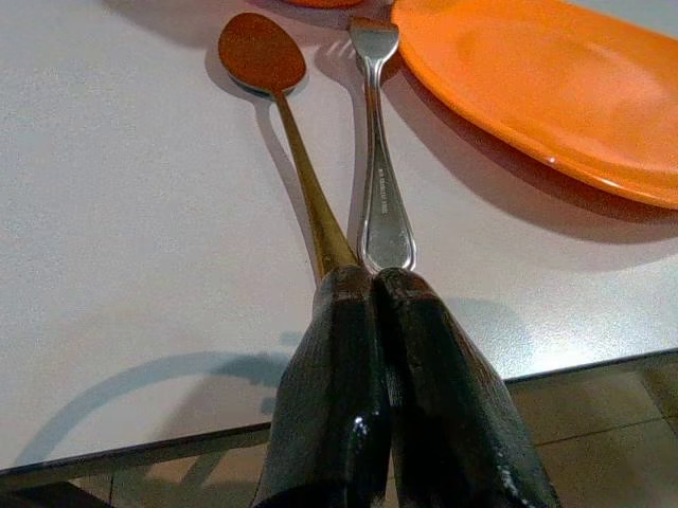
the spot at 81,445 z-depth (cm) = 9.4
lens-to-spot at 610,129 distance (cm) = 20.1
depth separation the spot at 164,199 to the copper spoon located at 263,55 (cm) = 5.4
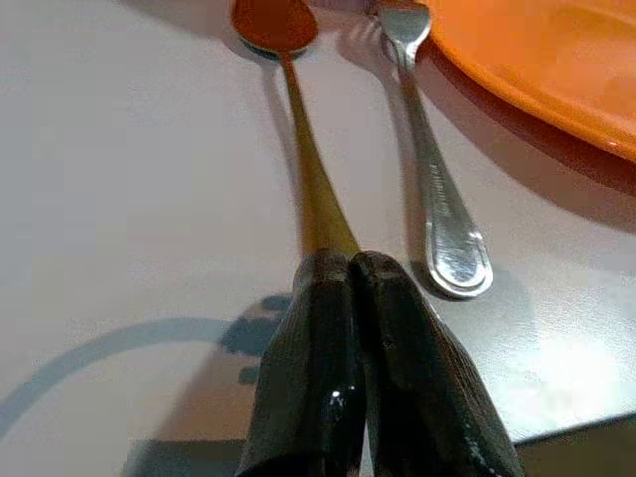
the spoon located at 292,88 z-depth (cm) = 15.4
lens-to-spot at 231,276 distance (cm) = 10.8
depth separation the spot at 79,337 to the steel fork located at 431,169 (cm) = 3.8
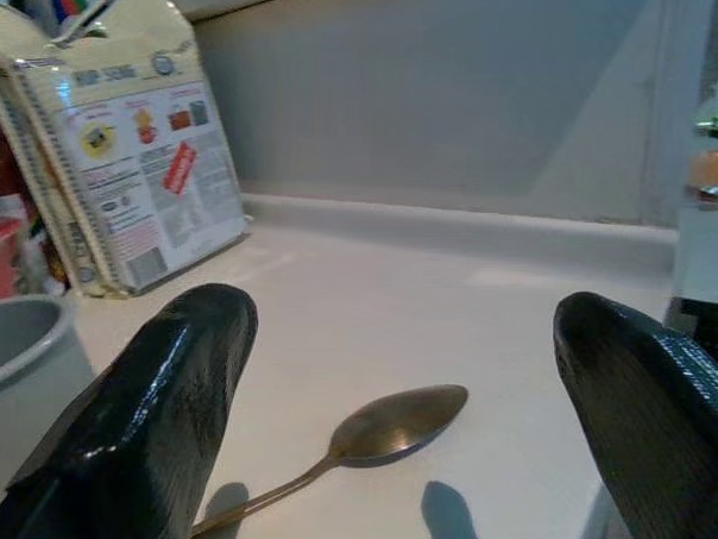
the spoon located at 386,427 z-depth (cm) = 21.1
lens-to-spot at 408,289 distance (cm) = 33.4
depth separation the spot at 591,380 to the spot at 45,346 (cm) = 6.9
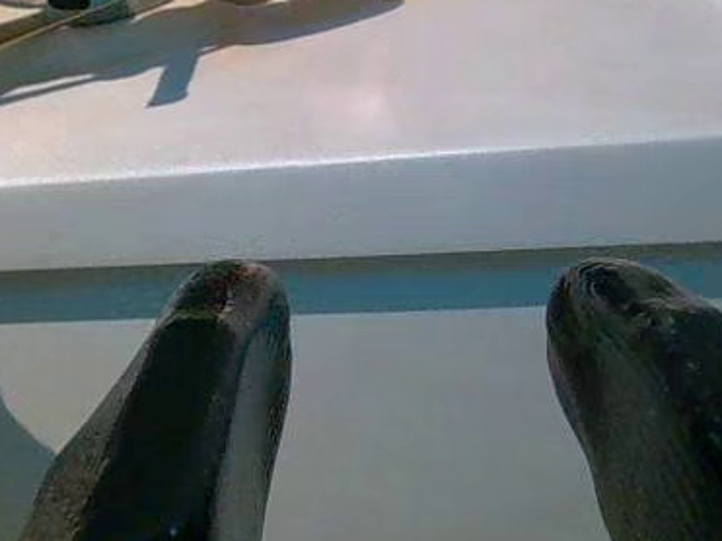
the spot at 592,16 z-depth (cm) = 26.8
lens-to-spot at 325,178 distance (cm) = 22.5
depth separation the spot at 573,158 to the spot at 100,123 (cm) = 6.1
